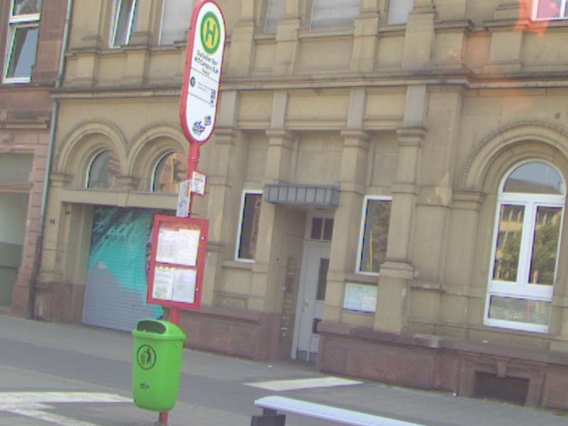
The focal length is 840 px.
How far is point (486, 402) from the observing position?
12.5m

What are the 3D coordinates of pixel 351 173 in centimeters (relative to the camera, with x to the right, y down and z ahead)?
(113, -62, 1419)

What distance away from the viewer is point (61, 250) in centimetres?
1828

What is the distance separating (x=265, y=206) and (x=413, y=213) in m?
2.85

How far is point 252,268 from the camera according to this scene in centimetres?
1497

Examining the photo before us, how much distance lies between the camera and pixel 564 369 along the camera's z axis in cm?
1215

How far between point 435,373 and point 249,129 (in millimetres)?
5530

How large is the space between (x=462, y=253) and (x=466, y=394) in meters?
2.14

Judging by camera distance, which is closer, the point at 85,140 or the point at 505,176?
the point at 505,176

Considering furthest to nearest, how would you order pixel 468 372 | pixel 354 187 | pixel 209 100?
1. pixel 354 187
2. pixel 468 372
3. pixel 209 100

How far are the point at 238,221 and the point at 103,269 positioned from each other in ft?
14.3

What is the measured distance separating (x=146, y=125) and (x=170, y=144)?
612 mm

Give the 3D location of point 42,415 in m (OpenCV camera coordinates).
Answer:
(-2.04, 1.64, 6.97)

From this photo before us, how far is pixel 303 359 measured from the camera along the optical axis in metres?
15.4

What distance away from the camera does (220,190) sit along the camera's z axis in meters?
15.4

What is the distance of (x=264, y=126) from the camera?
50.3ft

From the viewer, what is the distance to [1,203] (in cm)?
2019

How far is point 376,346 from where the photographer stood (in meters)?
13.5

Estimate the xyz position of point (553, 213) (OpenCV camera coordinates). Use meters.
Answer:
(5.07, 0.03, 15.79)

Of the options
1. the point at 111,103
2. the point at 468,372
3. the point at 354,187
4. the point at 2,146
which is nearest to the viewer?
the point at 468,372

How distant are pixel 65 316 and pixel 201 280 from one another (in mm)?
12083

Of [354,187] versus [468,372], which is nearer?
[468,372]
